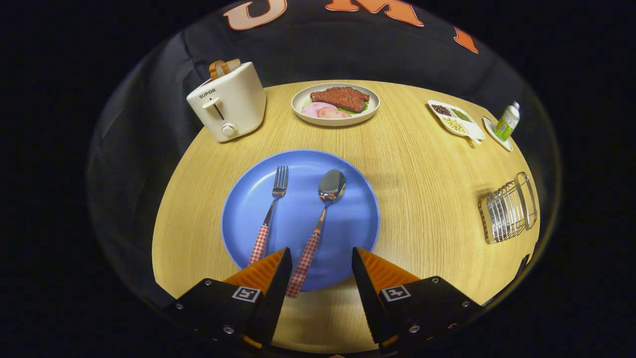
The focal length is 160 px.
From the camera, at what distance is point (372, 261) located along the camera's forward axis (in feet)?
0.371

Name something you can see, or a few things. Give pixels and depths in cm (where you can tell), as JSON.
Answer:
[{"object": "steel fork", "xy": [271, 211], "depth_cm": 20.3}, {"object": "blue plate", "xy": [243, 198], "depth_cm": 22.8}, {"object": "wire cutlery holder", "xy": [507, 209]}]

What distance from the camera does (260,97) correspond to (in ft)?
1.128

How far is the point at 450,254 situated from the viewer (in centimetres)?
15.8

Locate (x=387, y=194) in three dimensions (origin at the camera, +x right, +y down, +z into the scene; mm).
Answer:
(97, 14, 224)

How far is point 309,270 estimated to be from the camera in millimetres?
173

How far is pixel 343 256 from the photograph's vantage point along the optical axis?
177 mm

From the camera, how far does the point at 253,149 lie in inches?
12.05

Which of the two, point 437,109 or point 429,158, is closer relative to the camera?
point 429,158

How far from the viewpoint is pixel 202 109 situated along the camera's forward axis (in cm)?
22.1

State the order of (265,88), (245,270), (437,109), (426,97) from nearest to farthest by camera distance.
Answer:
(245,270) → (437,109) → (426,97) → (265,88)

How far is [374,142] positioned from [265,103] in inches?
12.78

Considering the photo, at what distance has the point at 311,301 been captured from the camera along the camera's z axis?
156mm

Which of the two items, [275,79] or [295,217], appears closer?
[295,217]

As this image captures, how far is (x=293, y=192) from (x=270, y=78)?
674mm

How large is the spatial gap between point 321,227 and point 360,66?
654mm

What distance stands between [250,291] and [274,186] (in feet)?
0.621

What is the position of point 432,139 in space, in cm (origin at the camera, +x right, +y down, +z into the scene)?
(22.8, -10.8, 26.8)
